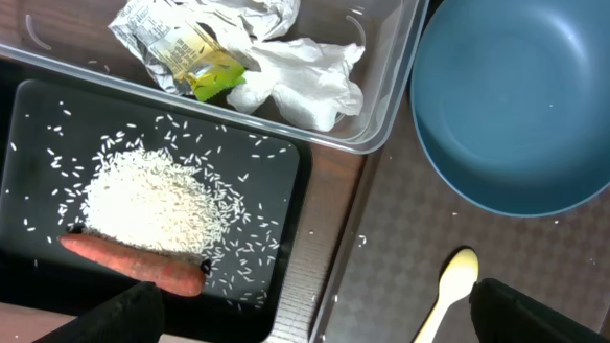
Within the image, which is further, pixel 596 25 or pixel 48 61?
pixel 596 25

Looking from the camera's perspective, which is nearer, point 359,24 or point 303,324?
point 359,24

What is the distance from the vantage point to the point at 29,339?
0.315m

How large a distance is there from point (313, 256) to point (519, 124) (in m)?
0.227

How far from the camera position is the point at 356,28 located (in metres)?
0.300

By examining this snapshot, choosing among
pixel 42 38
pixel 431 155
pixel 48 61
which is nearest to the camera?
pixel 48 61

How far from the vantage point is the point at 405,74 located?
0.691 feet

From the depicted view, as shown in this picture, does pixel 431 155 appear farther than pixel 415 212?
No

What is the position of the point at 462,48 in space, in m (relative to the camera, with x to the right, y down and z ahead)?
(0.140, -0.109, 0.298)

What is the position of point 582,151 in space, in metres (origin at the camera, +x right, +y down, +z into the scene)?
(0.248, -0.018, 0.293)

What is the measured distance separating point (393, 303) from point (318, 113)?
0.194 m

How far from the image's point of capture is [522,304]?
2.89 inches

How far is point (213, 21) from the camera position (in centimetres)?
26.5

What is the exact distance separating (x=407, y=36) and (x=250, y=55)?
12.1cm

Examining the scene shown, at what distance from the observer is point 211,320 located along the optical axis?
12.32 inches

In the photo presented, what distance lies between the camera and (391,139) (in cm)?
30.8

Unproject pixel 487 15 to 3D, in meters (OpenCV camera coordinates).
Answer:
(0.159, -0.136, 0.291)

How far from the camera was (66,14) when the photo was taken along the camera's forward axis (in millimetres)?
294

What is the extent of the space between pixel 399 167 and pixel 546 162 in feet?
0.447

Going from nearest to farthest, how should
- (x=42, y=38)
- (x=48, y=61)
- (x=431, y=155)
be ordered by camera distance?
(x=48, y=61) → (x=431, y=155) → (x=42, y=38)

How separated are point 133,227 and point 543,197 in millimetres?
361

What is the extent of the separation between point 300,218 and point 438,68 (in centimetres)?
18.2

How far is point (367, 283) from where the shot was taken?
0.319 metres
